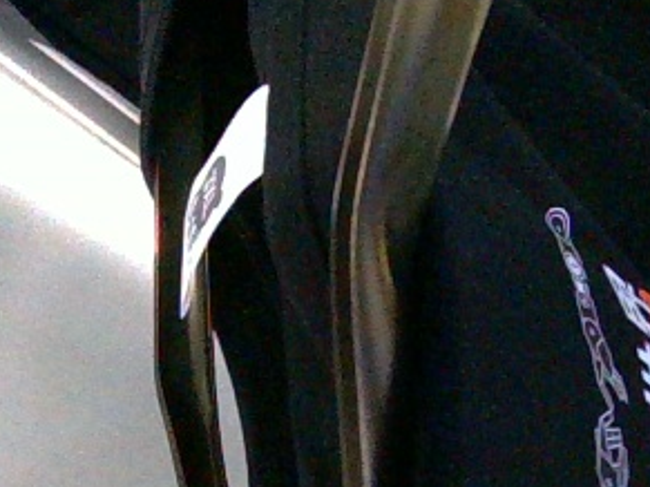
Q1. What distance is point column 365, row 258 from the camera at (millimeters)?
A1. 75 millimeters

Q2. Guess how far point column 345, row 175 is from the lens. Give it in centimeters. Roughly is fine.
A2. 8 centimeters

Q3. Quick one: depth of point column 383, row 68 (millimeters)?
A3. 79 millimeters

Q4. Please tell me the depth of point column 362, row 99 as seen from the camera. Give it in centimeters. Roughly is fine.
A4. 8 centimeters

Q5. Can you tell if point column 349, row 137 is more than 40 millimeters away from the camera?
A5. Yes

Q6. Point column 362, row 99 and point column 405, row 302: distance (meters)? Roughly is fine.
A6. 0.02 meters

